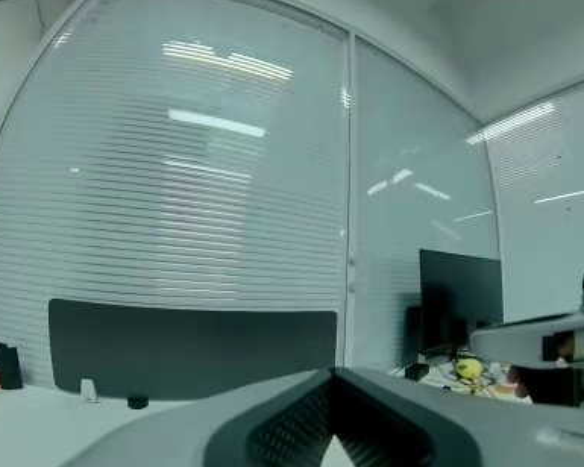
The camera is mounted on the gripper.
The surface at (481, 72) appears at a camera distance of 1.253 m.
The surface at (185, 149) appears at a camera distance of 0.625 m.
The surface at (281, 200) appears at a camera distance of 0.697 m.
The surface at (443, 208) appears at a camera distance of 0.977 m.
